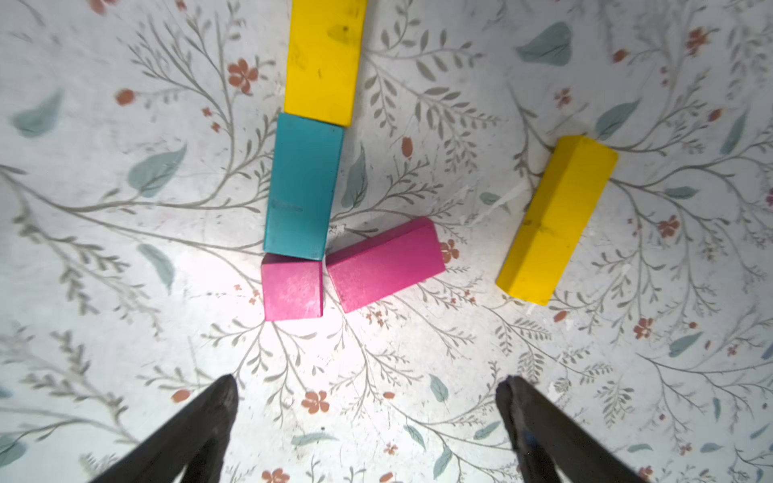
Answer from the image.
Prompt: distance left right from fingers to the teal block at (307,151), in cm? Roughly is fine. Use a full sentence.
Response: The arm's lateral step to align the jaws with the teal block at (307,151) is 3 centimeters left.

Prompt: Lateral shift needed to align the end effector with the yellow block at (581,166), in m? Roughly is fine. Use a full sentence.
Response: Centering the tool tip on the yellow block at (581,166) calls for a sideways translation of 0.11 meters right.

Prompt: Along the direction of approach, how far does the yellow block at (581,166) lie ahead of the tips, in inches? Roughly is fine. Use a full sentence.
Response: The axial distance from the jaws to the yellow block at (581,166) is 3 inches.

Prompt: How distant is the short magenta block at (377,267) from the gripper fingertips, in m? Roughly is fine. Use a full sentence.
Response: The short magenta block at (377,267) lies roughly 0.06 meters from the fingertips.

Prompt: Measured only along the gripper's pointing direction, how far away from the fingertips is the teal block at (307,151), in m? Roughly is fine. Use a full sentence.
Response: Looking down the gripper's axis, the fingertips are behind the teal block at (307,151) by 0.06 meters.

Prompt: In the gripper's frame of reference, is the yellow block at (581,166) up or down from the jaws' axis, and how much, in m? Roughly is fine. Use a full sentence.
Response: For the arm to point straight at the yellow block at (581,166), its up/down shift in the gripper's own frame is 0.05 meters up.

